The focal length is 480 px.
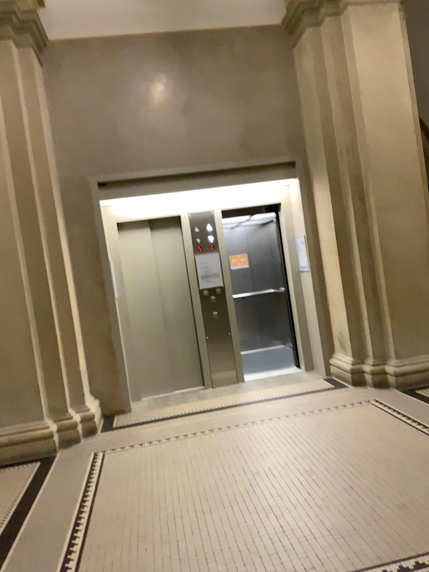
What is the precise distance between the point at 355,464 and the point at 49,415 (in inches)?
114

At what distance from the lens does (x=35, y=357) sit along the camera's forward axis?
454cm

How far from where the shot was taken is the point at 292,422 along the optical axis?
425 cm

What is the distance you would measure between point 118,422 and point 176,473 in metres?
1.57

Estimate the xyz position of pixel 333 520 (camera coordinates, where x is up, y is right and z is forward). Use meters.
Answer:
(-1.32, 0.65, 2.60)

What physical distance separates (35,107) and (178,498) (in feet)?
12.8

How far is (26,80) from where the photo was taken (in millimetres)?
4719

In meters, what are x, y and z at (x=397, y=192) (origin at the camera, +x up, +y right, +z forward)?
(0.91, 1.91, 4.93)

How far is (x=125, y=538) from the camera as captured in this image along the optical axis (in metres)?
2.66

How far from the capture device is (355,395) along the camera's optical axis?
462cm

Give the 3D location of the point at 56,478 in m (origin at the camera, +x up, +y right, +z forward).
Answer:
(-1.54, -1.22, 3.69)

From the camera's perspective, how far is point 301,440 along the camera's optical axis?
3.81 meters

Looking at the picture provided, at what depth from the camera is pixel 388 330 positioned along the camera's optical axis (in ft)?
16.2

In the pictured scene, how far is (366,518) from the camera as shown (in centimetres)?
259

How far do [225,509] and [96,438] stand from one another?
1.95 m

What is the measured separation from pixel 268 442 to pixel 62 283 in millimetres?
2545

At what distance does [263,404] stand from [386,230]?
2.20 m

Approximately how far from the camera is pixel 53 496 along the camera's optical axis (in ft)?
11.1
